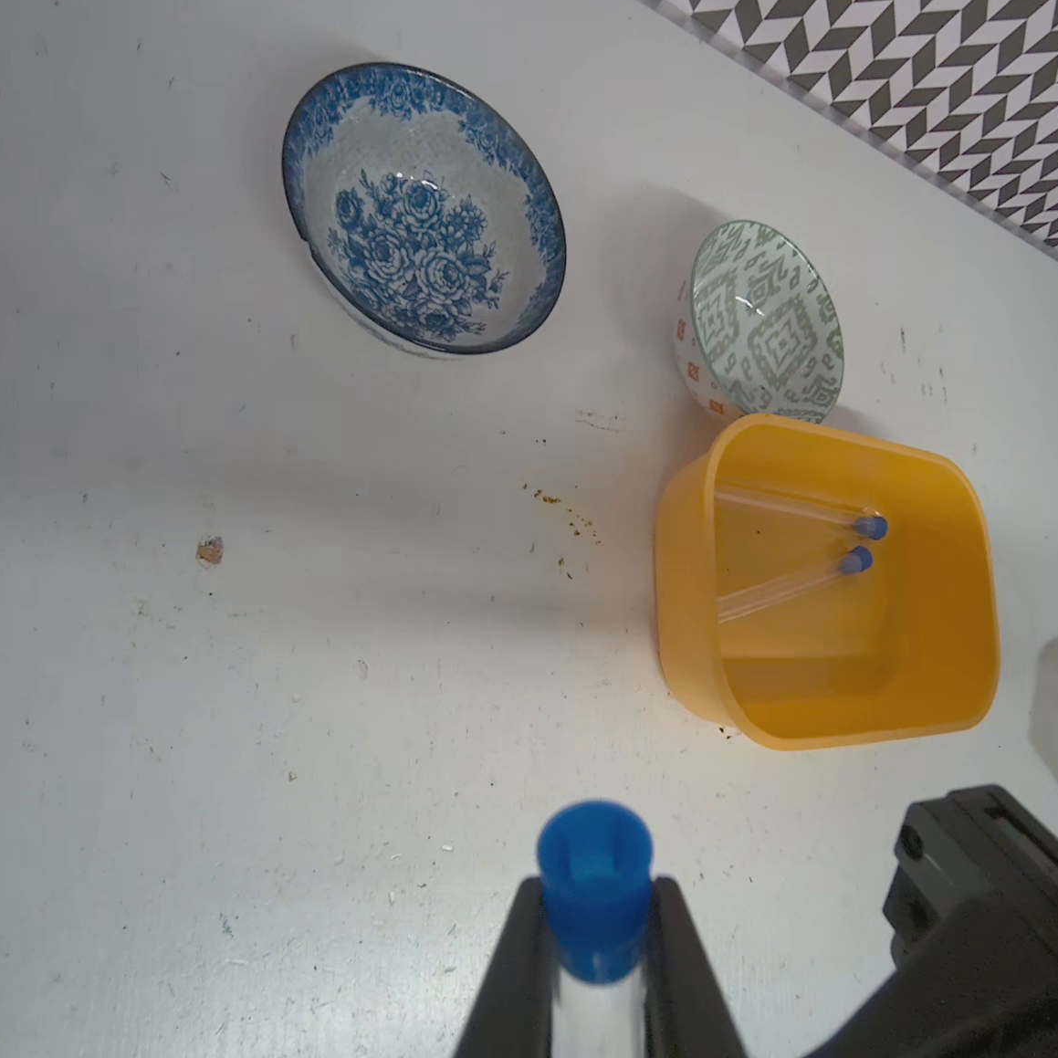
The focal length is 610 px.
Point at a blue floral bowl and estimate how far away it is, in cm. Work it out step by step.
Pixel: (422, 204)
Edge pixels: (326, 278), (521, 139)
Span in pixels = sqrt((521 - 326)**2 + (278 - 139)**2) = 239 px
True span ~ 10.9 cm
Depth = focal length * true span / span in pixels = 610 * 10.9 / 239 = 27.8 cm
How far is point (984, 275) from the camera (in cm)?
62.0
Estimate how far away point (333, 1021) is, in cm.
25.6
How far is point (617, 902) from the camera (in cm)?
7.8
